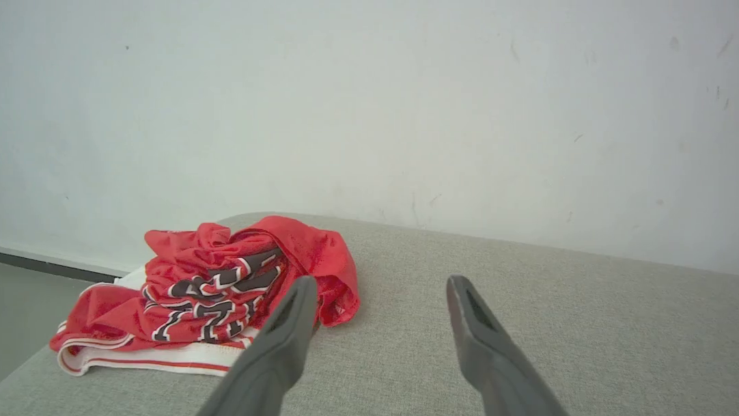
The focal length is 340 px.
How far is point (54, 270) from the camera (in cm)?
95.3
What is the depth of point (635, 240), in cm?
55.9
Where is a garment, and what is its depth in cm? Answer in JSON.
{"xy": [210, 290], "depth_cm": 25.4}
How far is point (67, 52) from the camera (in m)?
0.601
